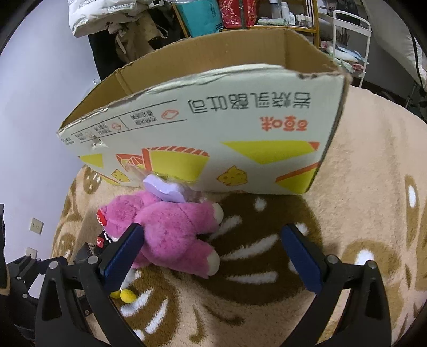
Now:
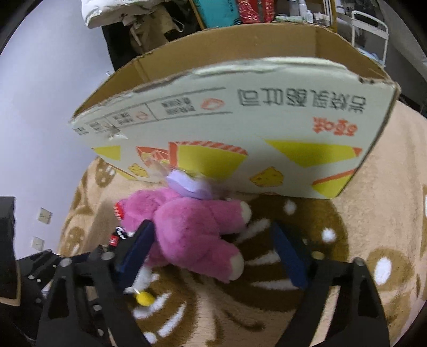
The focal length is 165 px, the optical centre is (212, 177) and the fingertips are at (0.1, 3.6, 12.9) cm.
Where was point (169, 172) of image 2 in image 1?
[145, 177]
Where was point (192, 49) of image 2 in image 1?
[168, 60]
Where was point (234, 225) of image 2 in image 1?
[208, 226]
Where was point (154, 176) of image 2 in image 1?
[134, 181]
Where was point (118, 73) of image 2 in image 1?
[100, 85]
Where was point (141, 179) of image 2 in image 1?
[124, 184]
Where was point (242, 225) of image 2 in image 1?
[215, 225]
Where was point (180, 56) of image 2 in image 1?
[157, 66]
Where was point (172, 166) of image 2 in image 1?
[148, 171]
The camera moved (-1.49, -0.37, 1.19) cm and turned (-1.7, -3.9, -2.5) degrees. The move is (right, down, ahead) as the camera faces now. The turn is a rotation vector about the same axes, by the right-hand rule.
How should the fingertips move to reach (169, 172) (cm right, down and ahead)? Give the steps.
Match in image 1: (145, 177)
Lens distortion: too large to triangulate
Depth by eye ≈ 14.2 cm
Right of the camera ≈ -3.9 cm
Down from the camera ≈ -0.4 cm
Offset = (right, down, depth) − fingertips = (-3.9, -0.4, 14.2) − (0.1, 3.6, 12.9) = (-4.0, -4.0, 1.3) cm
Would closing now pinch that exact spot? no
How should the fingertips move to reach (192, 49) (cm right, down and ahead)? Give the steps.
Match in image 1: (168, 60)
Lens distortion: too large to triangulate
Depth by eye ≈ 15.6 cm
Right of the camera ≈ -2.5 cm
Down from the camera ≈ -15.6 cm
Offset = (right, down, depth) − fingertips = (-2.5, -15.6, 15.6) − (0.1, 3.6, 12.9) = (-2.6, -19.2, 2.7) cm
Would closing now pinch that exact spot? no
